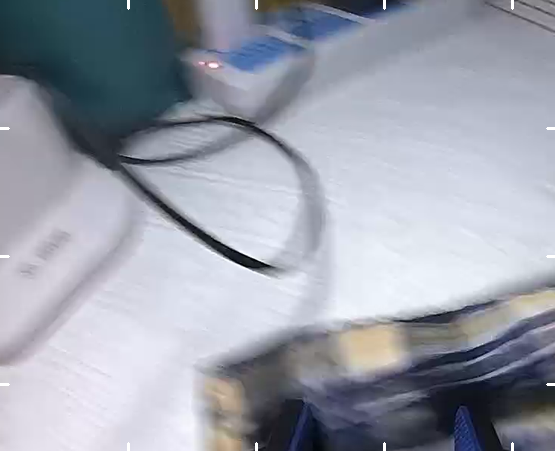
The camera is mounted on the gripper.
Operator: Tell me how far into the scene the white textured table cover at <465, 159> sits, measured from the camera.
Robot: 20.3 centimeters.
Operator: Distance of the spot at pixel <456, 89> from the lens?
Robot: 24.0 centimeters.
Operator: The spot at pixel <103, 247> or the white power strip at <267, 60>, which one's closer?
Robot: The spot at pixel <103, 247>.
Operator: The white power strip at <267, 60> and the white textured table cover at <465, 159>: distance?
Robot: 11.6 centimeters.
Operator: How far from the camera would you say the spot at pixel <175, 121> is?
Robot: 25.8 centimeters.
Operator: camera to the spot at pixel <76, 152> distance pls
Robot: 23.8 centimeters.
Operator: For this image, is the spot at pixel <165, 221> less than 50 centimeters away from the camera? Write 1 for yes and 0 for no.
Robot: 1
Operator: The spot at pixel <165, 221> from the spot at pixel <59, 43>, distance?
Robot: 10.0 centimeters.
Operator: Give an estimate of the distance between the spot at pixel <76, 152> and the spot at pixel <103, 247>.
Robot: 7.2 centimeters.
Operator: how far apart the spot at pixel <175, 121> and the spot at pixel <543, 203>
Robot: 19.6 centimeters.
